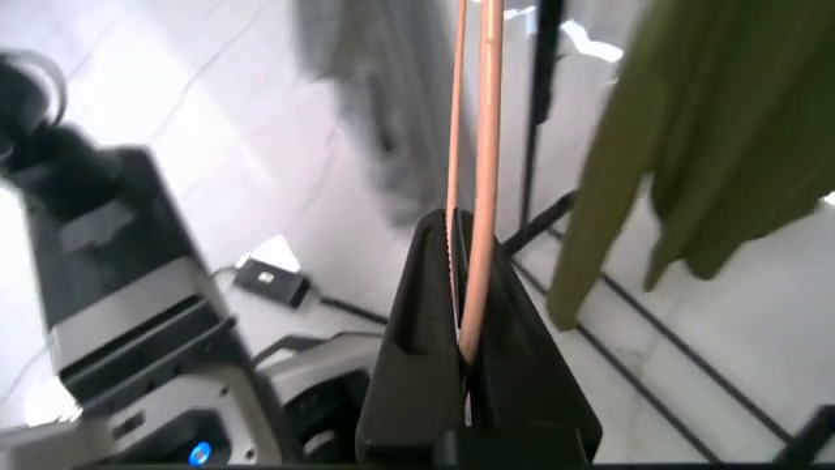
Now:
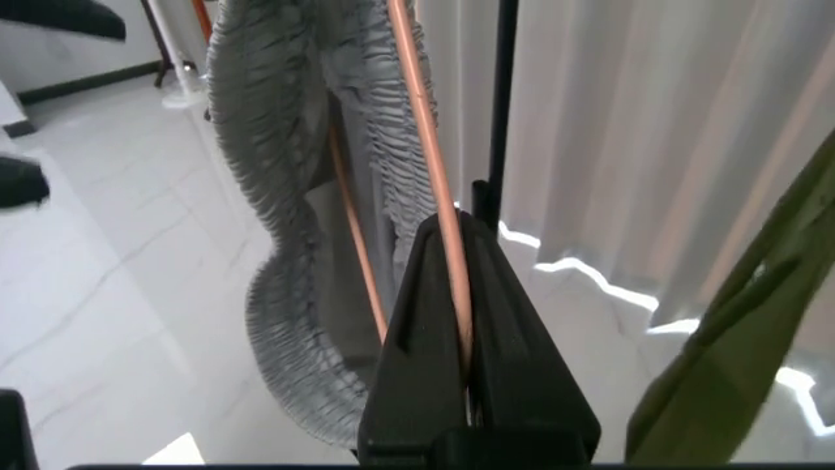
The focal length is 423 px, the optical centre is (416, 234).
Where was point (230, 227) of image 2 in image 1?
[294, 37]
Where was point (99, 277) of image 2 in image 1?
[182, 87]
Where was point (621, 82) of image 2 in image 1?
out of view
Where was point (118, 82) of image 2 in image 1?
out of view
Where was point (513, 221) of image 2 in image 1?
[594, 29]
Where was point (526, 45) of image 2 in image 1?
out of view
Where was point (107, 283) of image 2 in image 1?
[190, 93]
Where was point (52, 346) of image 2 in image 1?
[157, 147]
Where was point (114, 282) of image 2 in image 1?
[196, 92]
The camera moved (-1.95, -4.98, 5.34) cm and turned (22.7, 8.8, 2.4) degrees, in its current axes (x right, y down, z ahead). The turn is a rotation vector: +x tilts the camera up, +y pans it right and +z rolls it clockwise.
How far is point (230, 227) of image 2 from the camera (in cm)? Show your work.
Match in image 1: (294, 37)
Lens distortion: small
Without the rotation = (294, 37) rotated by (-22.7, -8.8, -2.4) degrees = (230, 218)
Disparity in y = 218 - 227 = -9 px, too small to triangulate
Depth: about 185.0 cm
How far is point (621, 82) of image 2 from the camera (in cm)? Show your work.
Match in image 1: out of view, so can't triangulate
Depth: about 110.3 cm
